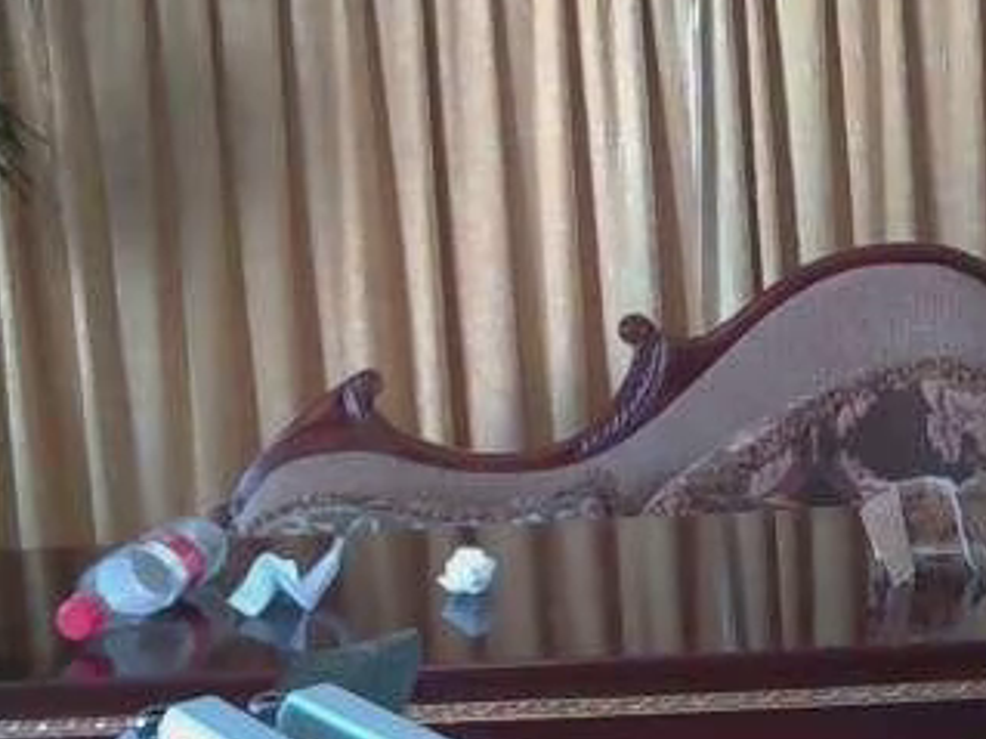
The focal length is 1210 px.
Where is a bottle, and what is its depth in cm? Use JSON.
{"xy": [153, 570], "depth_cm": 99.0}
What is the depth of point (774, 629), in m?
0.860
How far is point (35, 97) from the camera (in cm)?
296.8
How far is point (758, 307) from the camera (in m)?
2.441
